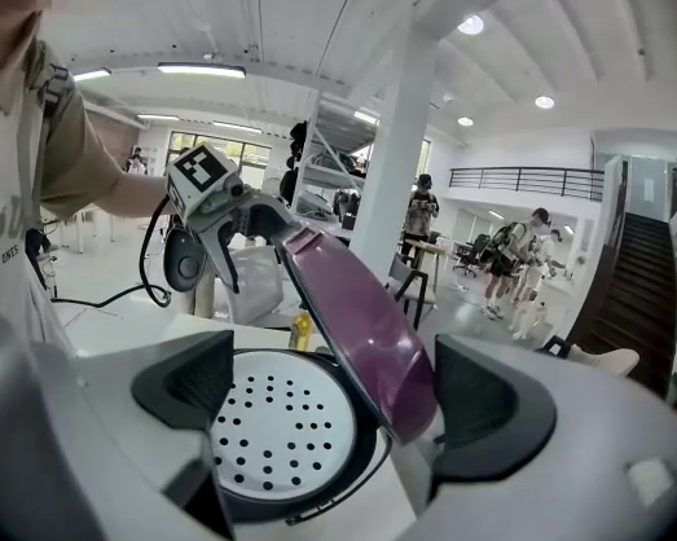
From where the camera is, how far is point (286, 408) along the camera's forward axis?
11.15 inches

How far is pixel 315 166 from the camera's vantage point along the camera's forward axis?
115.3 cm

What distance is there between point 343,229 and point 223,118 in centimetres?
444.4

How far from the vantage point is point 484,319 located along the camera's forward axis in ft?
7.90

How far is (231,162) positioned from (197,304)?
5.618 feet

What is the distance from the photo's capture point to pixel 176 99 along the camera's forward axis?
7.923 ft

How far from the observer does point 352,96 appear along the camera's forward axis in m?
1.87

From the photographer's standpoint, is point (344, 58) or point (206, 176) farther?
point (344, 58)

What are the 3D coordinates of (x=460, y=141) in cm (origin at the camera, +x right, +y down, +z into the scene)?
(444.9, -443.2, 538.4)

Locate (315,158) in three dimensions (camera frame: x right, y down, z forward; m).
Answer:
(-0.207, -1.006, 1.560)

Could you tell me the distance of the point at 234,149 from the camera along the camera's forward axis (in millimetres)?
4594

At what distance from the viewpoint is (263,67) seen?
1575 mm

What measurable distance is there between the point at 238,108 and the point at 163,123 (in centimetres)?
337.8

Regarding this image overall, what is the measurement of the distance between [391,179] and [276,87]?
2887 millimetres

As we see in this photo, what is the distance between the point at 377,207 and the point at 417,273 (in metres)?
0.52

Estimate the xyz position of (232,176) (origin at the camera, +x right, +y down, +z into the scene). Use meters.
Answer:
(-0.140, -0.120, 0.215)

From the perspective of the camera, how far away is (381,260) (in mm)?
1257

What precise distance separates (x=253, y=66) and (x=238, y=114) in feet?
6.45

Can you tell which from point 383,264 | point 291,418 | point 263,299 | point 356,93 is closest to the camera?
point 291,418

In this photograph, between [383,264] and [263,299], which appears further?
[383,264]

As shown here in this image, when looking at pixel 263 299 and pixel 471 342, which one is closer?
pixel 471 342

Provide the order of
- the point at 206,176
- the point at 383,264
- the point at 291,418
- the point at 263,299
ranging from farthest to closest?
1. the point at 383,264
2. the point at 263,299
3. the point at 291,418
4. the point at 206,176

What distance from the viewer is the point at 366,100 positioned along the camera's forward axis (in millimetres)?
1851
